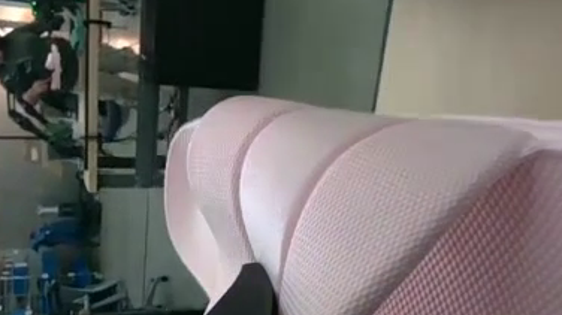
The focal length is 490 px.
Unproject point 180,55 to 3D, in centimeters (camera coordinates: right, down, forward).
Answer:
(-54.0, -53.4, 257.5)

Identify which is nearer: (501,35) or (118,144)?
(501,35)

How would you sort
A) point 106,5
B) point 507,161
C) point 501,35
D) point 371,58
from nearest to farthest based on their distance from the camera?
1. point 507,161
2. point 501,35
3. point 371,58
4. point 106,5

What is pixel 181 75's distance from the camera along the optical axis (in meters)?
2.596

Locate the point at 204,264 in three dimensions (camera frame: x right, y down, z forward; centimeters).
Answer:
(-3.3, 4.6, 20.1)

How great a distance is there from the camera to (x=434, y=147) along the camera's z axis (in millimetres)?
90

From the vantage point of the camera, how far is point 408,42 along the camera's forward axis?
1.021 feet

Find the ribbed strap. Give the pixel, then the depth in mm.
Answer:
(377,212), 82 mm

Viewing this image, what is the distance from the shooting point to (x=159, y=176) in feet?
10.152

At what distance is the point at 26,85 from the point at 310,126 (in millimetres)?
3541

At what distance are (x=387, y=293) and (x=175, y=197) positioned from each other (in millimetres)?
158

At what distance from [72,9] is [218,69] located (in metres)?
1.142

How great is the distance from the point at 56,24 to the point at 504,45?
337.2 centimetres

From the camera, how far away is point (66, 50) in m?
3.038

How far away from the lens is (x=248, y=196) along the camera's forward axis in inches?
4.77

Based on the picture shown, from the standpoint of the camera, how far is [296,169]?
0.104 meters

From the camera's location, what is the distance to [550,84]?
227 mm

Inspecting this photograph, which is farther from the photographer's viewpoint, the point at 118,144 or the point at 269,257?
the point at 118,144
